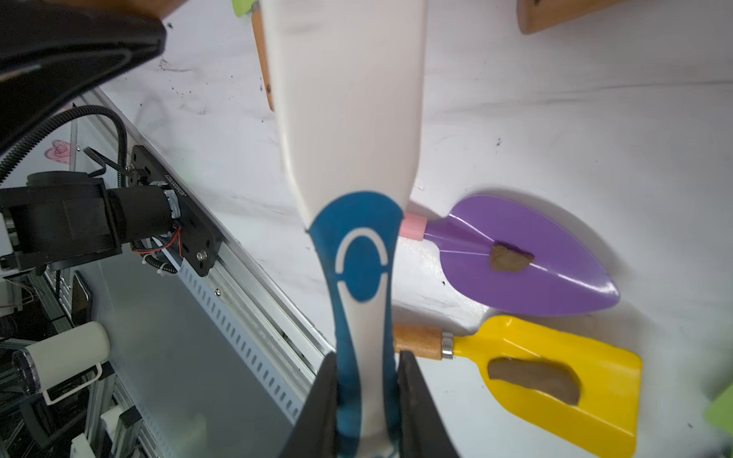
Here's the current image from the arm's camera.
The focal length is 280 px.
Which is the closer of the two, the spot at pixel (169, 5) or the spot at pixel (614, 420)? the spot at pixel (169, 5)
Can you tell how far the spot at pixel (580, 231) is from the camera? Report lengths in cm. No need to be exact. 17 cm
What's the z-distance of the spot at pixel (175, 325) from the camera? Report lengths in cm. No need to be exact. 44 cm
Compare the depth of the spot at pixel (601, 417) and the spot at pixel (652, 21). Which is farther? the spot at pixel (601, 417)
